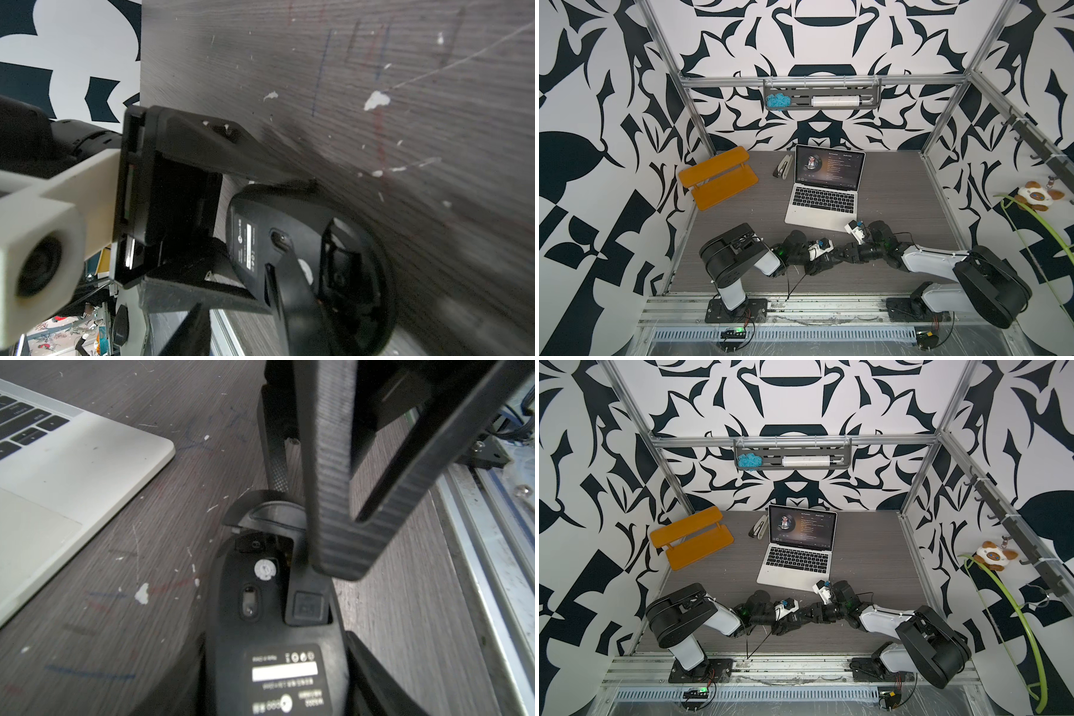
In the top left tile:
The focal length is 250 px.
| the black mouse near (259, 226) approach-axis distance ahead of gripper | 3 cm |
